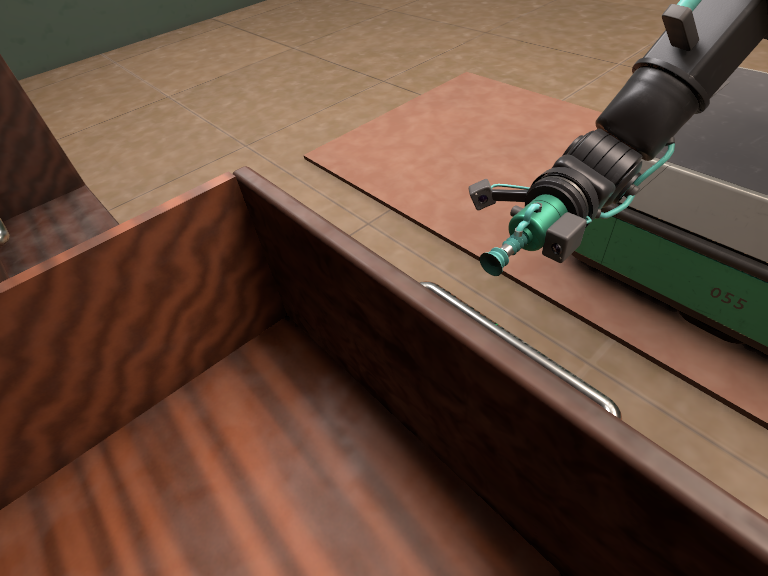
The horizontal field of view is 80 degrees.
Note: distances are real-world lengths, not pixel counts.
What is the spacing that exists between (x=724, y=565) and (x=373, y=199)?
96.8 cm

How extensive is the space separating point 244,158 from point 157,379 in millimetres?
906

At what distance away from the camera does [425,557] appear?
16.63 inches

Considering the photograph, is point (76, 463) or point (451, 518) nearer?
point (451, 518)

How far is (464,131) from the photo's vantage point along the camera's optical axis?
1.275 m

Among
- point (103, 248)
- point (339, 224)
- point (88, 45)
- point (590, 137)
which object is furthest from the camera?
point (88, 45)

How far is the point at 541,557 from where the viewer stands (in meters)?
0.414

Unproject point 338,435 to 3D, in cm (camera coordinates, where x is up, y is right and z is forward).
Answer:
(-16.4, -5.1, 51.2)

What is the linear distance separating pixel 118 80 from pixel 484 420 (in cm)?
206.1

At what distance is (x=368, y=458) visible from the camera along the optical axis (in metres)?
0.491

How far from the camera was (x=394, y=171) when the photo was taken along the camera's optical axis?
1.168 meters

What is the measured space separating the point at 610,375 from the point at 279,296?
0.527 m

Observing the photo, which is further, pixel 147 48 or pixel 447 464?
pixel 147 48

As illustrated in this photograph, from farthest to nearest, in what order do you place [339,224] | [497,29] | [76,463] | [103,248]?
[497,29], [339,224], [76,463], [103,248]

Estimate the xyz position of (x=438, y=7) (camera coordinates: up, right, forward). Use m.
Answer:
(1.273, 0.247, 2.090)

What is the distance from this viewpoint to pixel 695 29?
0.419 m

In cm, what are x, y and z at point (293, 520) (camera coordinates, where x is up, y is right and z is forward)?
(-23.0, -8.9, 45.5)

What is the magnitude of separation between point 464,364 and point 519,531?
208mm

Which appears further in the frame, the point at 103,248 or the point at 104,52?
the point at 104,52

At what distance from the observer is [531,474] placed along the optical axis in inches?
13.48

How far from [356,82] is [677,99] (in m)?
1.328

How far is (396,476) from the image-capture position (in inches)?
18.72

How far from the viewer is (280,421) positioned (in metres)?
0.531
